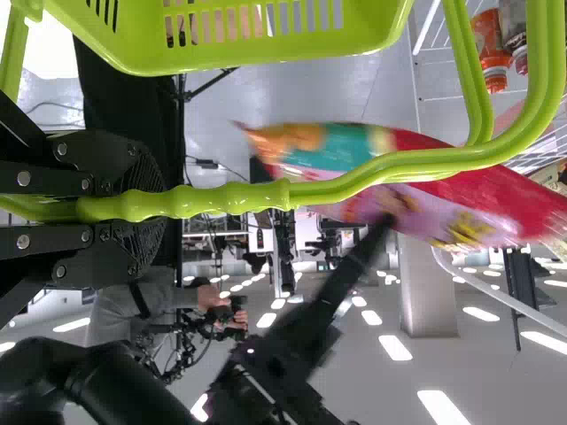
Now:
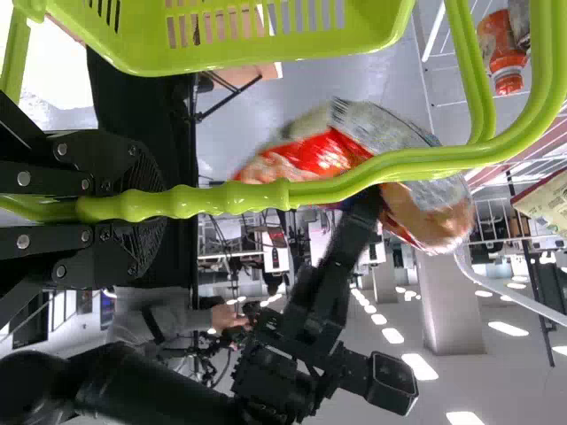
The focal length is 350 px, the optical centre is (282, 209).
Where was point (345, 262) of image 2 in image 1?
moved
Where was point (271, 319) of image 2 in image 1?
moved
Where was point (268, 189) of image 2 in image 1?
moved
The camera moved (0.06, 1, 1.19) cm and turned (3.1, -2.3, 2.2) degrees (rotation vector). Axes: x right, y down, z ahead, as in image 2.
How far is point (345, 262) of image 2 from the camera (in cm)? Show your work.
Match in image 1: it moved, so can't triangulate
Depth ≈ 29.4 cm
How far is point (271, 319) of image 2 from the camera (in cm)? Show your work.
Match in image 1: it moved, so can't triangulate
Depth ≈ 31.1 cm
